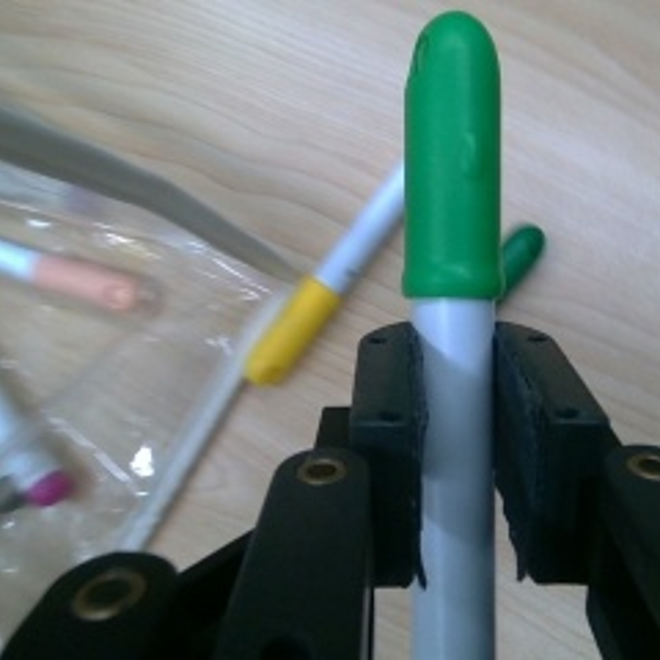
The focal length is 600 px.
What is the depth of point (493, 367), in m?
0.11
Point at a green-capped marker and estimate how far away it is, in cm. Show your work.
Position in the image: (452, 166)
Edges: (405, 155), (499, 155)
Size in the image = 499 − 405 = 94 px
Physical size ≈ 1.7 cm
Depth = focal length × physical size / size in the image = 600 × 1.7 / 94 = 10.9 cm
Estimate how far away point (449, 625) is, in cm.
9.6
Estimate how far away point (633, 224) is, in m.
0.24
